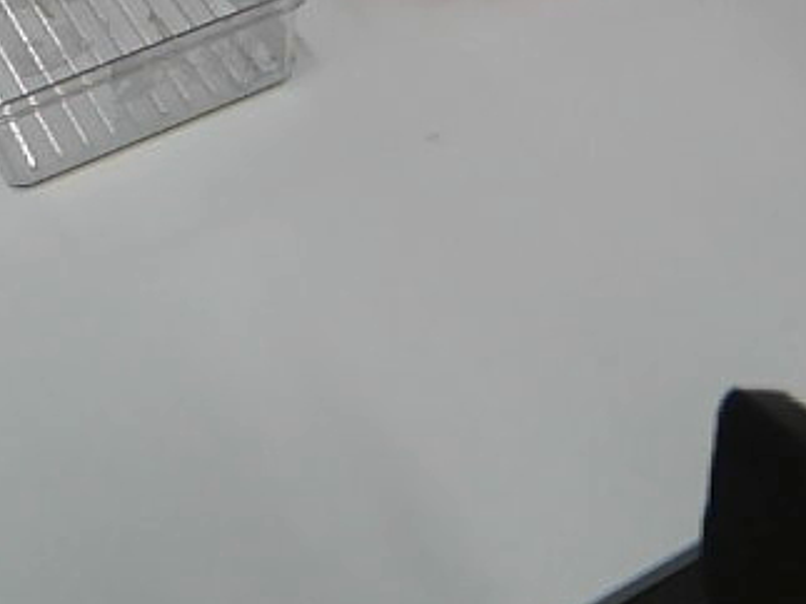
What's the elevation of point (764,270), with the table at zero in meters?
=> about 0.000 meters
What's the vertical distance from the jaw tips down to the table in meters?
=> about 0.245 meters
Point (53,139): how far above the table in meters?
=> about 0.017 meters
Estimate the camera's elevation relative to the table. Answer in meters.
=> about 0.357 meters
